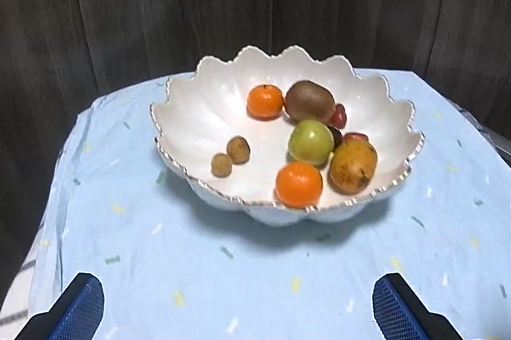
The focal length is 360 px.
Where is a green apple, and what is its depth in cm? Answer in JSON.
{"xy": [310, 142], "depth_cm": 35.2}
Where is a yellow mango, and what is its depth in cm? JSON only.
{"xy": [353, 165], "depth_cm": 32.6}
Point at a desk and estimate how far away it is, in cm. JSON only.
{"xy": [243, 335], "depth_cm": 25.1}
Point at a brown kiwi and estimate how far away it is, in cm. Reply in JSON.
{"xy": [309, 100], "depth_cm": 40.2}
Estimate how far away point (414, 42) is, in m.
0.55
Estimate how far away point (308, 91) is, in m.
0.40
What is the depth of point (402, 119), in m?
0.36
